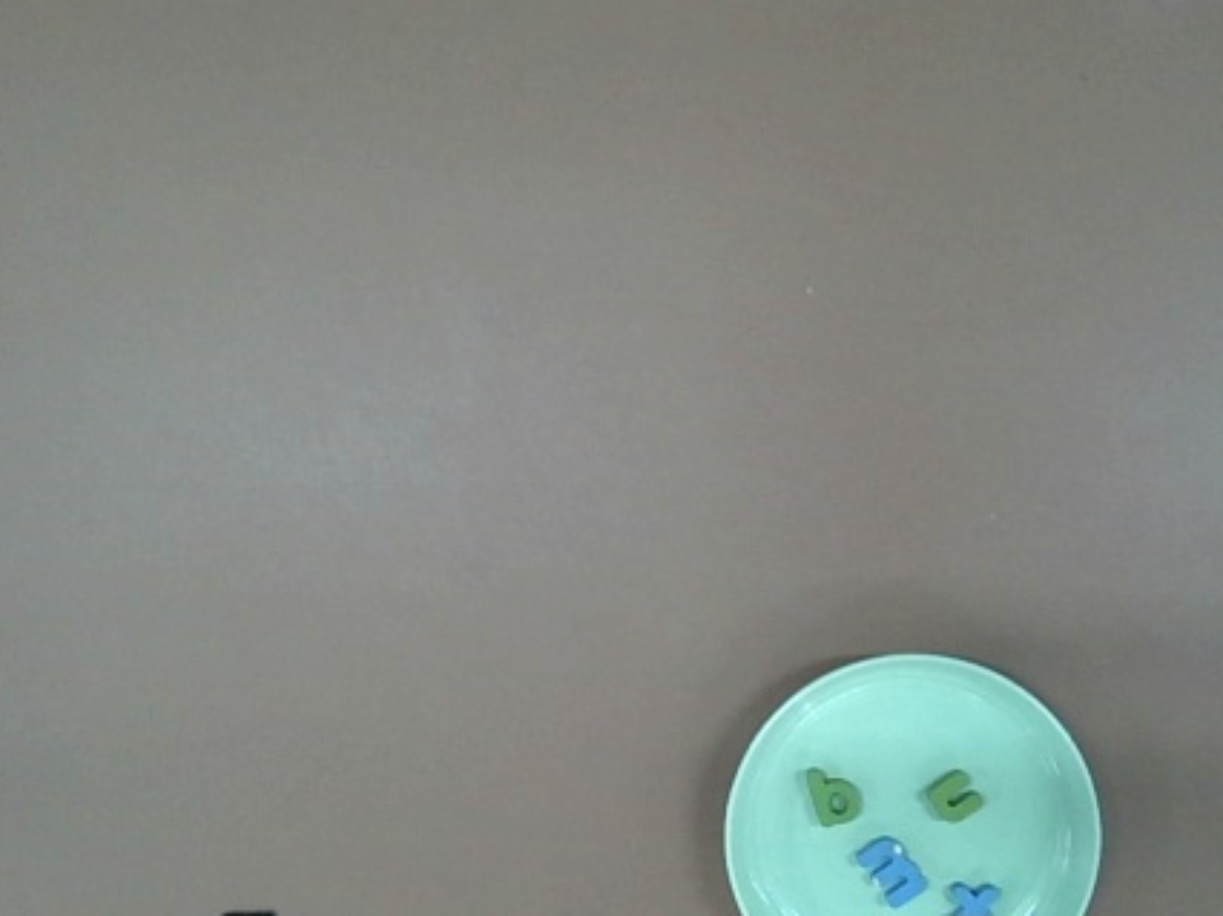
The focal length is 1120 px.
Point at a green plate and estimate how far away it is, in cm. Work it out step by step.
Location: (900, 704)
Edge pixels: (738, 904), (1087, 762)
Size in the image = √((1087 − 738)² + (904 − 762)²) = 377 px
Physical size ≈ 20.1 cm
Distance from the camera = focal length × physical size / size in the image = 1120 × 20.1 / 377 = 59.7 cm
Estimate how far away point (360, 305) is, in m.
0.622
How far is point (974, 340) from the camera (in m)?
0.613
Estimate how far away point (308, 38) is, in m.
0.619
